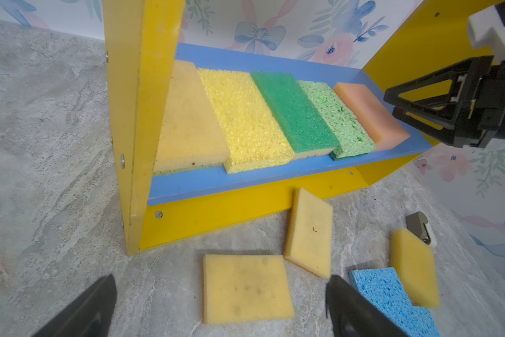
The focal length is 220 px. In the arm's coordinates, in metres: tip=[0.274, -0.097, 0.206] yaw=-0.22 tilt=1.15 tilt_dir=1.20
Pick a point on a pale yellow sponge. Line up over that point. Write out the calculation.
Pale yellow sponge: pixel (259, 145)
Where the gripper would land: (160, 324)
Offset right in the picture ≈ 0.053 m
Offset up in the picture ≈ 0.124 m
Picture right, in the arm's axes = (cos(yaw), sin(yaw)) = (cos(-0.22), sin(-0.22)) = (0.976, -0.218)
Picture up, in the arm's axes = (-sin(yaw), cos(yaw)) = (0.218, 0.976)
Move = offset right × picture right + offset up × picture up = 0.053 × (0.976, -0.218) + 0.124 × (0.218, 0.976) = (0.079, 0.109) m
New position = tip + move = (0.274, -0.097) + (0.079, 0.109) = (0.353, 0.012) m
Length of the move = √(0.079² + 0.109²) = 0.135 m
Already lined up (within 0.02 m)? 0.135 ≥ 0.02, so no
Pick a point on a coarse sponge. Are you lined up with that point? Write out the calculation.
Coarse sponge: pixel (311, 138)
Where the gripper would land: (160, 324)
Offset right in the picture ≈ 0.117 m
Offset up in the picture ≈ 0.147 m
Picture right, in the arm's axes = (cos(yaw), sin(yaw)) = (cos(-0.22), sin(-0.22)) = (0.976, -0.218)
Picture up, in the arm's axes = (-sin(yaw), cos(yaw)) = (0.218, 0.976)
Move = offset right × picture right + offset up × picture up = 0.117 × (0.976, -0.218) + 0.147 × (0.218, 0.976) = (0.146, 0.118) m
New position = tip + move = (0.274, -0.097) + (0.146, 0.118) = (0.420, 0.021) m
Length of the move = √(0.146² + 0.118²) = 0.188 m
Lined up (within 0.02 m)? 0.188 ≥ 0.02, so no
